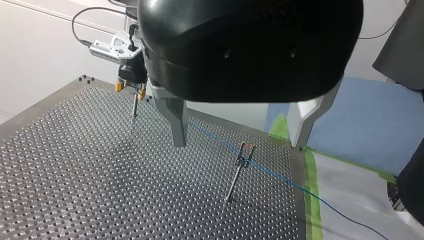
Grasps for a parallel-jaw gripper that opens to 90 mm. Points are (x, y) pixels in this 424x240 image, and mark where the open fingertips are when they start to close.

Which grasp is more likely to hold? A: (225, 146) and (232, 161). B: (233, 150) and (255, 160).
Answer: B

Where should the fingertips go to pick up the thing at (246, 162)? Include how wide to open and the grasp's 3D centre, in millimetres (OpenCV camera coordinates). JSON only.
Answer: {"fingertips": [[231, 150], [258, 160]], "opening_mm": 63, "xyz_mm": [65, 57, 675]}

